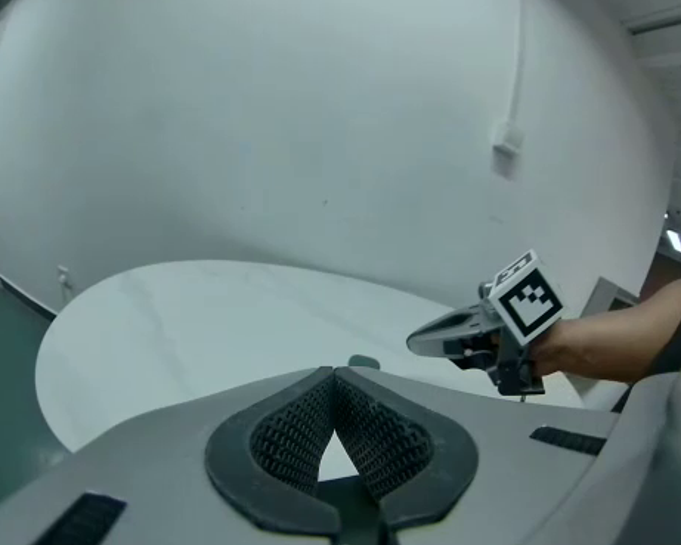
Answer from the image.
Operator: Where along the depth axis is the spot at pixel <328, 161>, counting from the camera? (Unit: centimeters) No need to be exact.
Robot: Maybe 59 centimeters.
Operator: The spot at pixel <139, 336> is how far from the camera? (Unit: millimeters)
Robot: Looks like 282 millimeters.
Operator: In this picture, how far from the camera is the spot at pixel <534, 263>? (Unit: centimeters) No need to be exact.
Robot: Maybe 19 centimeters.
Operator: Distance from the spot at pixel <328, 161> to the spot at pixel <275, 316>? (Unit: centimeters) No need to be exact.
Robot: About 44 centimeters, straight-line.
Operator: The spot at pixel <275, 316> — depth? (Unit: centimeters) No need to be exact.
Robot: The spot at pixel <275, 316> sits about 45 centimeters away.
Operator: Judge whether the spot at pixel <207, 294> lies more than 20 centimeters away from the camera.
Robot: Yes.
